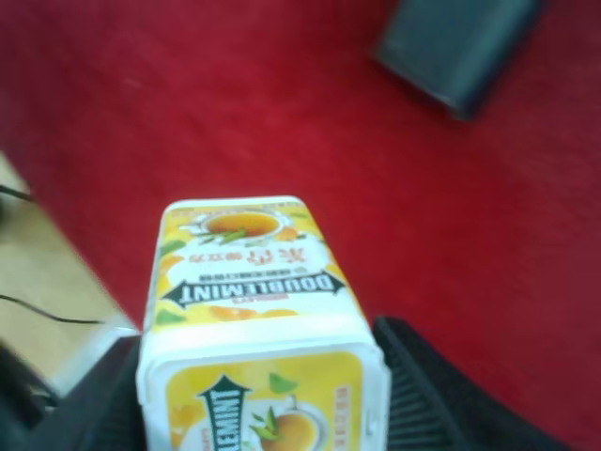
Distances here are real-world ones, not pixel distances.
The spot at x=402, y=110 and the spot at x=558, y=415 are 0.194m apart.
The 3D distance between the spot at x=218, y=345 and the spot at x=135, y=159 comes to 0.350m.
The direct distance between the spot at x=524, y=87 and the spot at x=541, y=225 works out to 0.078m.
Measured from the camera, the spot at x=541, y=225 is 0.321m away.
